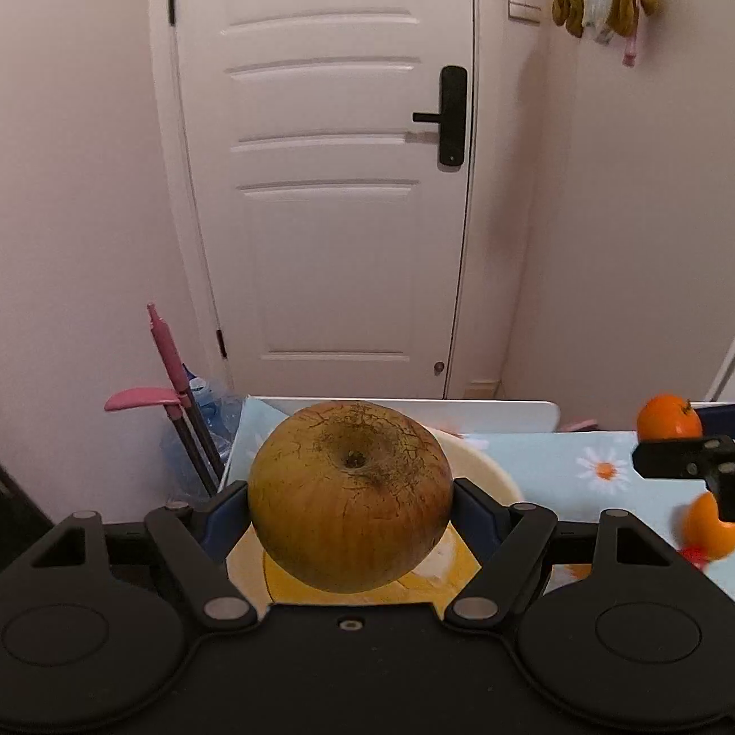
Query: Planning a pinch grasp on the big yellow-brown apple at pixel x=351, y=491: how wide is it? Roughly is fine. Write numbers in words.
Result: seven centimetres
